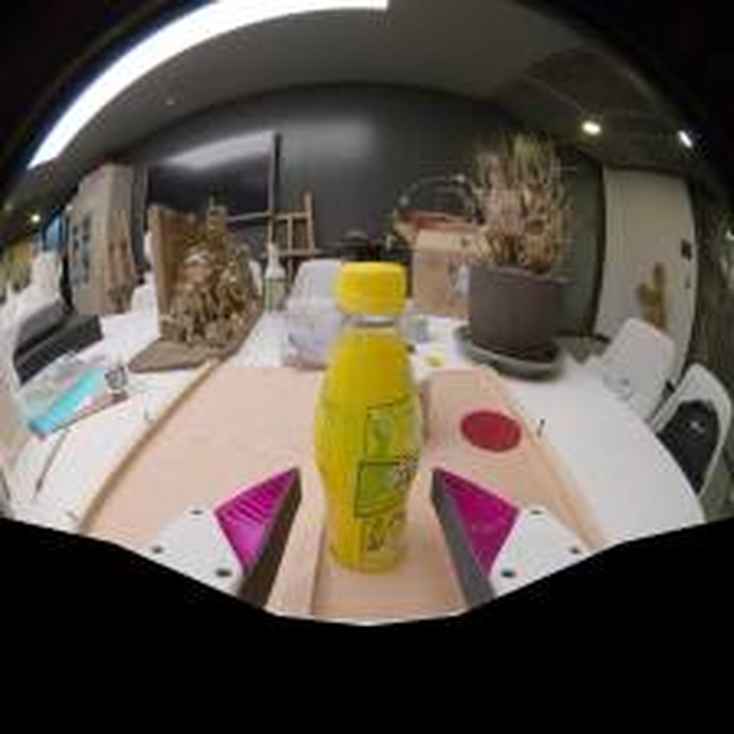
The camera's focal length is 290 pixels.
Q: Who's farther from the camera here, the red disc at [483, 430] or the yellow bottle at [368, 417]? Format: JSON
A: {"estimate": "red disc"}
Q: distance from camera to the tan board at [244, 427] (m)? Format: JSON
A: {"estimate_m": 0.368}
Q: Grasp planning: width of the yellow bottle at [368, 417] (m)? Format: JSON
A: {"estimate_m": 0.048}
